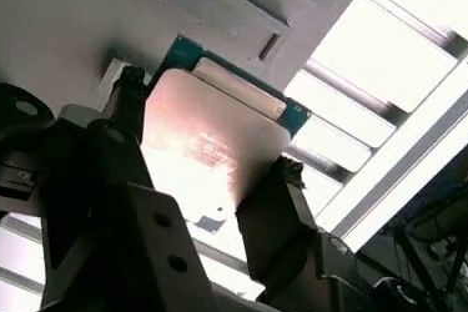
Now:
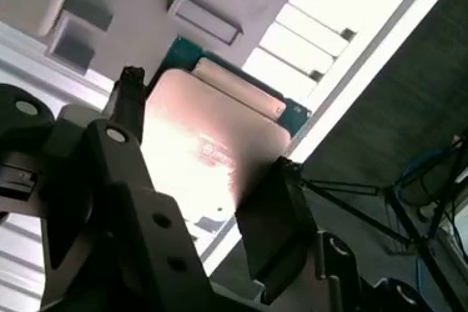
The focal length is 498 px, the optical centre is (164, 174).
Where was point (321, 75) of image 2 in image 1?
[350, 173]
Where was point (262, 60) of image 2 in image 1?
hidden
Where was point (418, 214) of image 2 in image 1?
[428, 250]
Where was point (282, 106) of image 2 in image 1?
moved
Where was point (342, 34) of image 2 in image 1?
[387, 114]
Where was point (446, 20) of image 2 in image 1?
hidden
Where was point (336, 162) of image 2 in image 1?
hidden
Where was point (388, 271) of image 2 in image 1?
hidden
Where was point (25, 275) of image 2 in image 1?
out of view
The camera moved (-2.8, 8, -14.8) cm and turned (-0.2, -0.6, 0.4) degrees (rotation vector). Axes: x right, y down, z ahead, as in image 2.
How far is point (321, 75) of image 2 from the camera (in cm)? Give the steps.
Match in image 1: (350, 173)
Lens distortion: small
With the camera's turn undone = (350, 173) rotated by (0.2, 0.6, -0.4) degrees = (356, 170)
Disparity in y = 170 - 75 = 95 px
Pixels from centre = 170 - 174 = -4 px
Depth = (focal length × move down - pixels from centre × move ahead) / disparity = (498 × 8 - (-4) × (-14.8)) / 95 = (3984 - 59.2) / 95 = 3924.8 / 95 = 41.3 cm
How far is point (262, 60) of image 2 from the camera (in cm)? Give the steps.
Match in image 1: hidden, so can't triangulate
Estimated depth ≈ 40.1 cm
